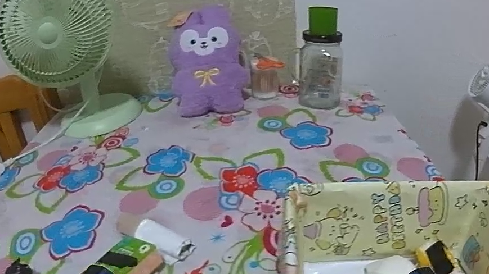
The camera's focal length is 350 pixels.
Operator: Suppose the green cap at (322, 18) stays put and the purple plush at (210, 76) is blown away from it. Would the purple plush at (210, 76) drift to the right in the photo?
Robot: no
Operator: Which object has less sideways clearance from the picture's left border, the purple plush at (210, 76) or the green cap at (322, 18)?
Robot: the purple plush
